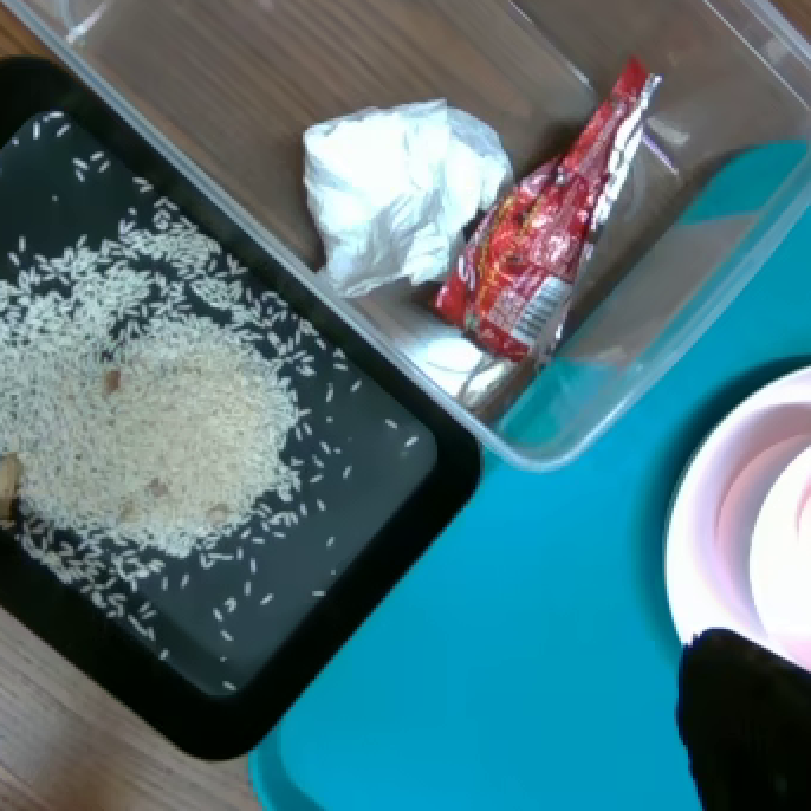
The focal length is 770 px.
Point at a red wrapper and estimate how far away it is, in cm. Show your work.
Pixel: (507, 292)
Edges: (480, 346), (641, 65)
Size in the image = √((641 − 480)² + (346 − 65)²) = 324 px
Real size ≈ 13.4 cm
Depth = focal length × real size / size in the image = 770 × 13.4 / 324 = 31.8 cm
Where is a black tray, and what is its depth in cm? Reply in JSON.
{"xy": [211, 693], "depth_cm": 36.5}
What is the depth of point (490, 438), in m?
0.304
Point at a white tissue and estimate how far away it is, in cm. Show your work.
Pixel: (405, 164)
Edges: (310, 212), (509, 172)
Size in the image = √((509 − 310)² + (212 − 172)²) = 203 px
Real size ≈ 8.6 cm
Depth = focal length × real size / size in the image = 770 × 8.6 / 203 = 32.6 cm
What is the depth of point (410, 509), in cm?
36.6
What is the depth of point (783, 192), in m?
0.277
